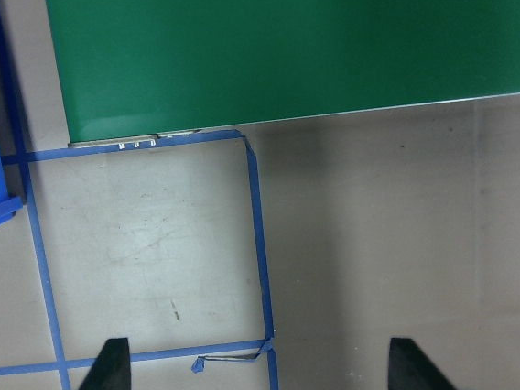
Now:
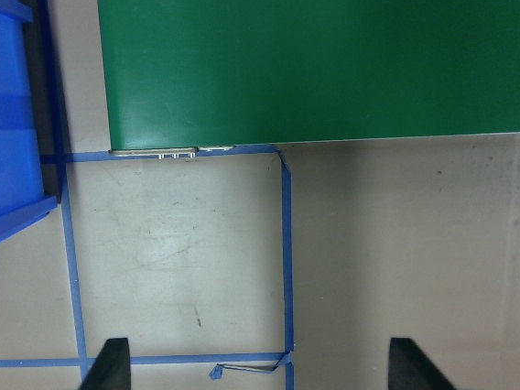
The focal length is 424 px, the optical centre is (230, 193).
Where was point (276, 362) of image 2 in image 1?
[257, 349]
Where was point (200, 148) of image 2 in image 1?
[161, 135]
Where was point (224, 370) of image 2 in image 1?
[206, 362]
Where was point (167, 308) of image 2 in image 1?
[142, 303]
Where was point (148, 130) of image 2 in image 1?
[106, 120]
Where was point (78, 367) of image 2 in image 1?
[57, 371]
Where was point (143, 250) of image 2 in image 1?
[114, 246]
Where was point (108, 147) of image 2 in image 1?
[68, 141]
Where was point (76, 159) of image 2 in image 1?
[38, 158]
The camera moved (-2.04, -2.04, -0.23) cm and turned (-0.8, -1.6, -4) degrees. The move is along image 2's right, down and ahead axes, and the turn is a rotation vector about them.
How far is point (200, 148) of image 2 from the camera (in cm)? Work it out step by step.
Match in image 1: (161, 135)
Lens distortion: small
With the camera's turn undone = (161, 135) rotated by (0.8, 1.6, 4) degrees = (177, 125)
Parallax in x = 177 - 200 = -23 px
Pixels from centre = 177 - 230 = -53 px
Depth = (focal length * move right - pixels from centre * move ahead) / parallax = (424 * (-2.04) - (-53) * (-0.23)) / (-23) = (-864.96 - 12.19) / (-23) = -877.15 / (-23) = 38.1 cm
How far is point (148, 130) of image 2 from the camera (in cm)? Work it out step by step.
Match in image 1: (106, 120)
Lens distortion: small
With the camera's turn undone = (106, 120) rotated by (0.8, 1.6, 4) degrees = (124, 106)
Parallax in x = 124 - 148 = -24 px
Pixels from centre = 124 - 230 = -106 px
Depth = (focal length * move right - pixels from centre * move ahead) / parallax = (424 * (-2.04) - (-106) * (-0.23)) / (-24) = (-864.96 - 24.38) / (-24) = -889.34 / (-24) = 37.1 cm
